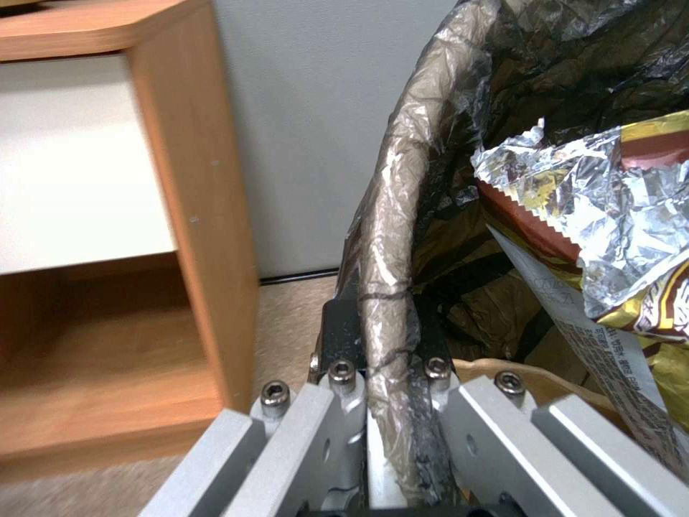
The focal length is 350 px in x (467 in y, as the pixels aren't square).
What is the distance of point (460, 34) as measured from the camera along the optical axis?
13.4 centimetres

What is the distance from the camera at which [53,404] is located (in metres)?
0.494

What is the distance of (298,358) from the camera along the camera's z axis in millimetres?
603

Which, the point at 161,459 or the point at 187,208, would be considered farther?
the point at 161,459

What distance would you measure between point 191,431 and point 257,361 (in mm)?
147

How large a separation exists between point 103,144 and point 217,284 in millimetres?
178

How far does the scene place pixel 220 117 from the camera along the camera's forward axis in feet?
1.680

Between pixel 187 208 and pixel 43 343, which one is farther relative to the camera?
pixel 43 343

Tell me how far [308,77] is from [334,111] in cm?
6.0

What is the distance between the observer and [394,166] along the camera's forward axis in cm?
12.5

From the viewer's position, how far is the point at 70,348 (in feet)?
1.834

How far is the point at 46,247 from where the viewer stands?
0.333 meters

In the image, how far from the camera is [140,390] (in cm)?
50.6

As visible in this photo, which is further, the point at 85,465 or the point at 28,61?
the point at 85,465

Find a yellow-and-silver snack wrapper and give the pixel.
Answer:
[596,208]

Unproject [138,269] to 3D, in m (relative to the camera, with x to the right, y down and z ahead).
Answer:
(-0.391, 0.010, 0.676)

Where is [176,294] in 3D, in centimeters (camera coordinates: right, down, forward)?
(-29.9, 4.3, 63.6)

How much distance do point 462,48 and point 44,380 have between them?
65.2 centimetres
